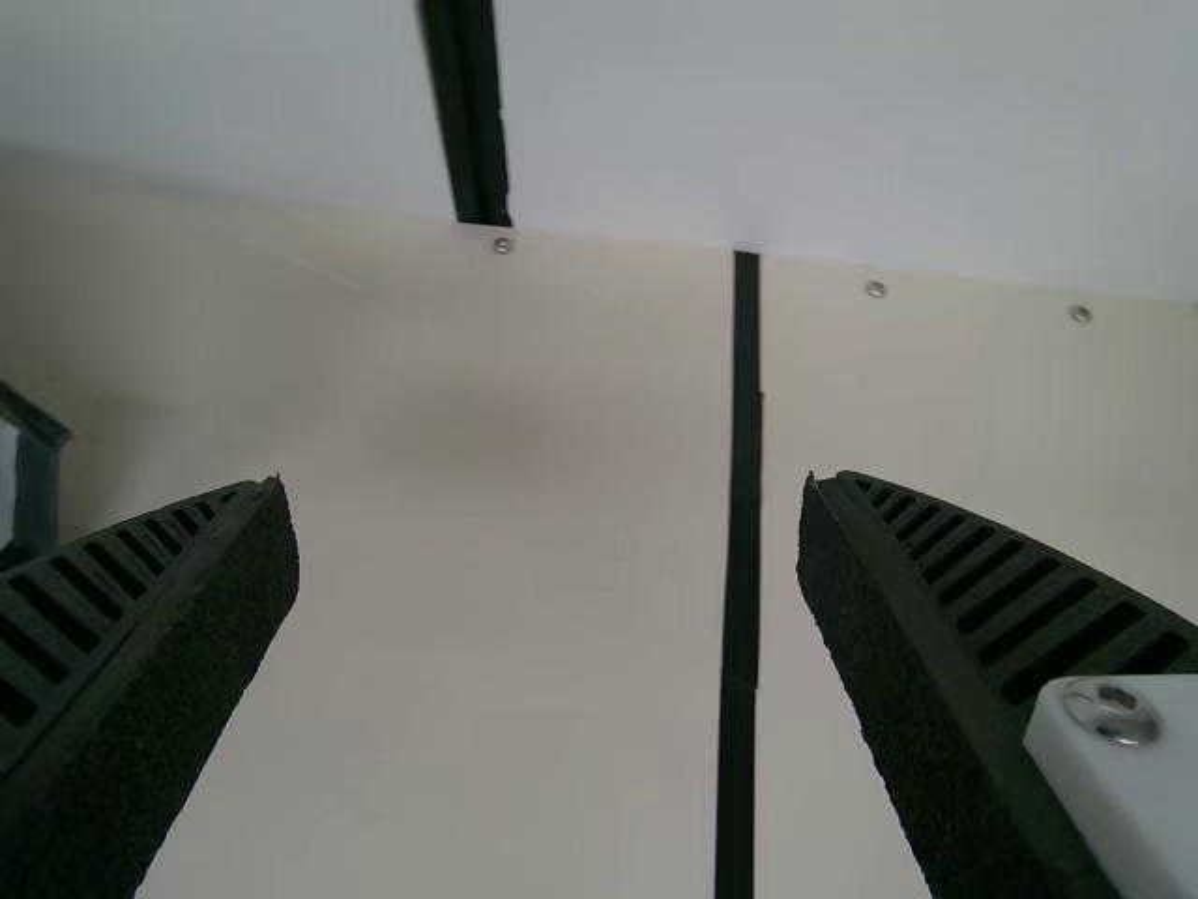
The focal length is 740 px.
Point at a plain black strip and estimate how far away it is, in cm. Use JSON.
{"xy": [455, 70], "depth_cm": 41.1}
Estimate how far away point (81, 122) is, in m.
0.472
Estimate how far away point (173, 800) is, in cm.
7.9
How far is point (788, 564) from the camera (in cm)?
40.5
